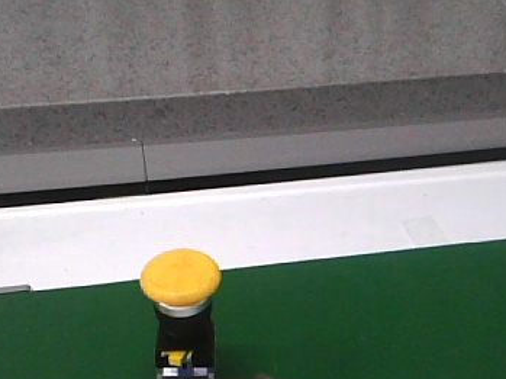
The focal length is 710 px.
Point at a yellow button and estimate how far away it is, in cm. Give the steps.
Location: (180, 278)
Edge pixels: (141, 277), (219, 277)
Span in pixels = 219 - 141 = 78 px
Real span ≈ 3.8 cm
Depth = focal length * real span / span in pixels = 710 * 3.8 / 78 = 34.6 cm
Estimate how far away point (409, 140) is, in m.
0.65
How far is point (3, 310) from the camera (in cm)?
42.6
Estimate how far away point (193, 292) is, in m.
0.34
